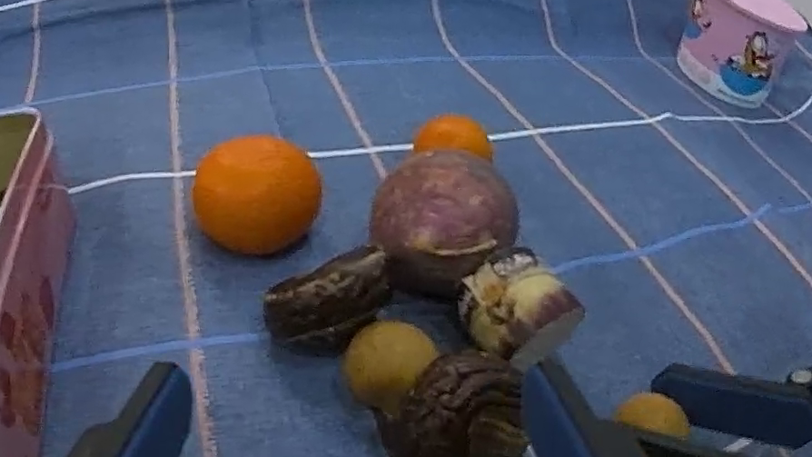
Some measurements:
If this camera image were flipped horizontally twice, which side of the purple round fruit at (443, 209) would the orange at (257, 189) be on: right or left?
Left
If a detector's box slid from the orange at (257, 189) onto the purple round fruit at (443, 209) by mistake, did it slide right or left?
Right
